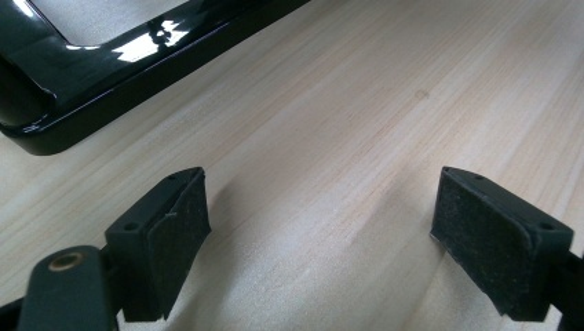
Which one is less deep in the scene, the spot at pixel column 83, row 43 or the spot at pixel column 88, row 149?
The spot at pixel column 88, row 149, it seems.
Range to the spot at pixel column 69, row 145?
Close to 12 centimetres.
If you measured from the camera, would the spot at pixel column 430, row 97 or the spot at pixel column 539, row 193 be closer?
The closer one is the spot at pixel column 539, row 193.
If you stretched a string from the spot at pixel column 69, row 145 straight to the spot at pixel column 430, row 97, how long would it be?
It's about 15 centimetres.
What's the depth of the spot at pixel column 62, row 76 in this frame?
Roughly 12 centimetres from the viewpoint.
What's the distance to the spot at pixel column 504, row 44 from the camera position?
Close to 15 centimetres.
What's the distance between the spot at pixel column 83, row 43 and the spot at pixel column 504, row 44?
21 centimetres or so.
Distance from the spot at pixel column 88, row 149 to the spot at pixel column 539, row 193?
The distance is about 17 centimetres.
